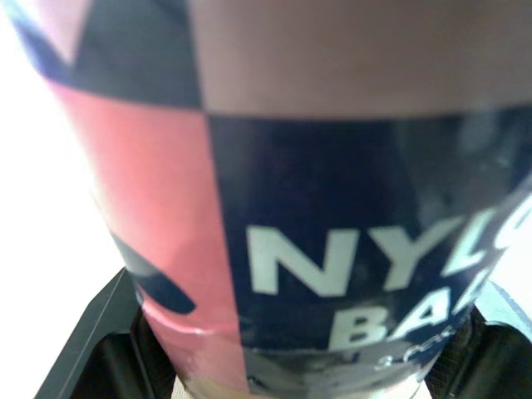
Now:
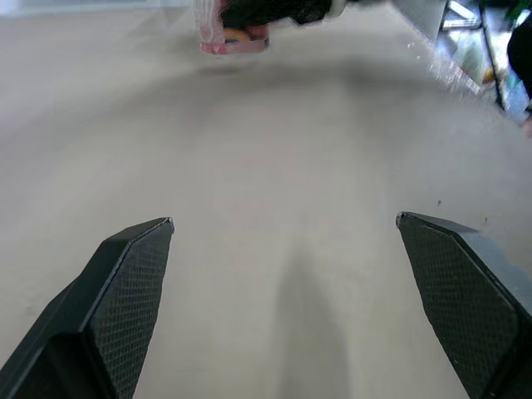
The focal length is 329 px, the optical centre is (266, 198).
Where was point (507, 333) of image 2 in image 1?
on the gripper
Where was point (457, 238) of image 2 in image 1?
on the gripper
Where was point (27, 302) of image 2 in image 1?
out of view
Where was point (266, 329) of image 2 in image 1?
out of view
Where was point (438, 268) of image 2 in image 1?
on the gripper
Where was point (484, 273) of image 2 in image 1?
on the gripper
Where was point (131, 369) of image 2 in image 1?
on the gripper
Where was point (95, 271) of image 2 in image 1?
on the gripper
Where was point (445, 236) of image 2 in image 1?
on the gripper
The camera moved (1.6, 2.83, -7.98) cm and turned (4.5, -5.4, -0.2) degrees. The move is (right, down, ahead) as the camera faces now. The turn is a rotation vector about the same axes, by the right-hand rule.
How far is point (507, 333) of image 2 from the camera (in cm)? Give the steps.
In image 1: it moves with the camera, so can't triangulate
Estimated depth ≈ 5.8 cm
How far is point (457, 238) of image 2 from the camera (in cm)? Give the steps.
In image 1: it moves with the camera, so can't triangulate
Estimated depth ≈ 7.3 cm
